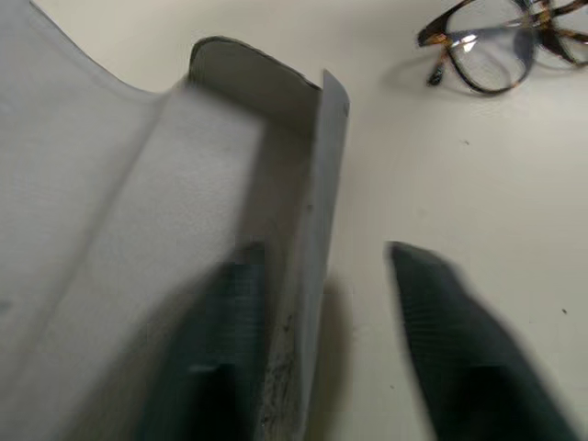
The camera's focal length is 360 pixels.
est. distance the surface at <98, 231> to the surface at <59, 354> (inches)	1.4
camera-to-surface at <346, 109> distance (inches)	5.6
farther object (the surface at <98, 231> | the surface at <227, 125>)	surface at <227, 125>
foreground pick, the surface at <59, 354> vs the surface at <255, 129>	surface at <59, 354>
